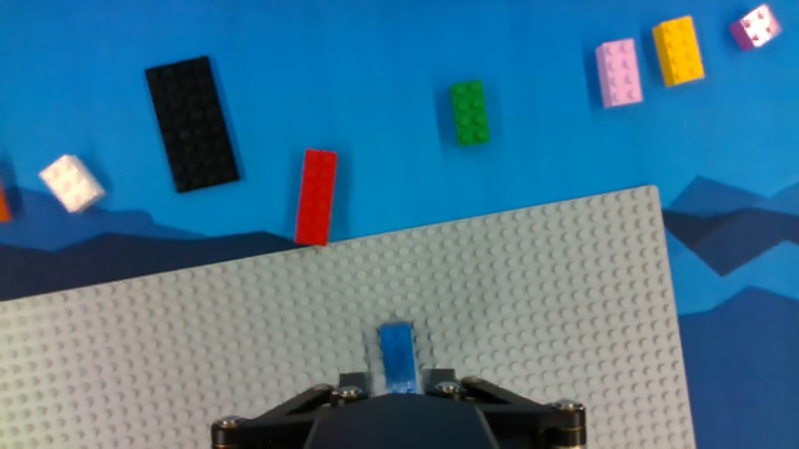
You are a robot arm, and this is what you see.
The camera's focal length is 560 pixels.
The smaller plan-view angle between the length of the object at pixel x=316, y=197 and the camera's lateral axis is 83°.
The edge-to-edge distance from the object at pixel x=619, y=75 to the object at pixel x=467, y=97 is 2.4 in.
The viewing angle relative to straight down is 4°.
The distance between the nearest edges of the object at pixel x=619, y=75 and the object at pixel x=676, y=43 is 0.5 in.
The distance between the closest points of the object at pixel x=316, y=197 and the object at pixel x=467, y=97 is 2.5 in.
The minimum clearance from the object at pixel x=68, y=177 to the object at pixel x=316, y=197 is 3.8 in.
